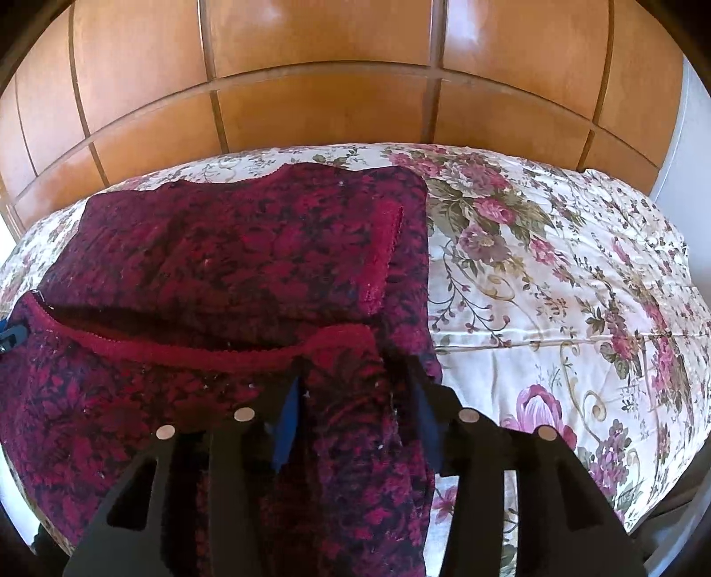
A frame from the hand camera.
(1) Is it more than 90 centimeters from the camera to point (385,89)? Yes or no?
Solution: no
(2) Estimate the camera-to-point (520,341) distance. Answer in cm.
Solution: 16.9 centimeters
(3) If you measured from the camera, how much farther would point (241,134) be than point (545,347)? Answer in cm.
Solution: 25.8 centimeters
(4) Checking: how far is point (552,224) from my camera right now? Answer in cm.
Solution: 28.0 centimeters
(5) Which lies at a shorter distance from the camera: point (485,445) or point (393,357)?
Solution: point (485,445)
